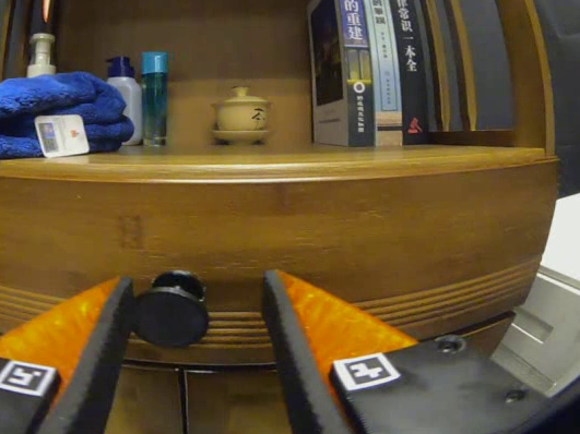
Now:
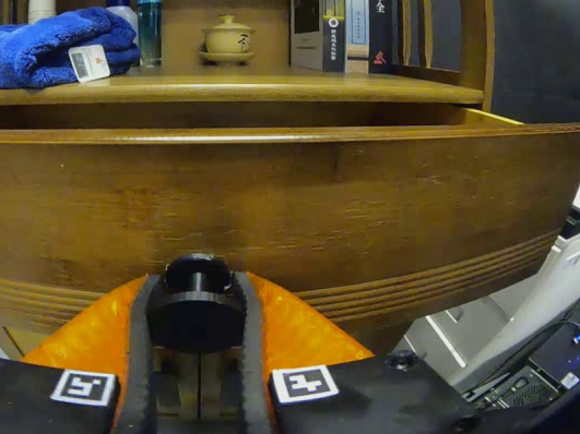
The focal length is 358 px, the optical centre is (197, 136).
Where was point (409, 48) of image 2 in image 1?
[448, 110]
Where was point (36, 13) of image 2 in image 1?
[33, 79]
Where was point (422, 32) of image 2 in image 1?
[462, 88]
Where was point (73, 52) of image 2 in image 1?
[41, 122]
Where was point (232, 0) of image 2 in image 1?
[246, 70]
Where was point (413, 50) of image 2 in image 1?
[453, 112]
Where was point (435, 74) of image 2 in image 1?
[482, 137]
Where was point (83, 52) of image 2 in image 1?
[55, 123]
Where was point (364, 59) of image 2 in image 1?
[397, 128]
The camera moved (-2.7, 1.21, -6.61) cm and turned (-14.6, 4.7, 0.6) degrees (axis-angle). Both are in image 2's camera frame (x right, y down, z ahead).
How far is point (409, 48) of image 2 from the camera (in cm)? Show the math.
Same point in image 1: (448, 110)
Lens distortion: too large to triangulate
Depth ≈ 37.8 cm
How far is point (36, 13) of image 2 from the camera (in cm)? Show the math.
Same point in image 1: (33, 79)
Lens distortion: too large to triangulate
Depth ≈ 47.2 cm
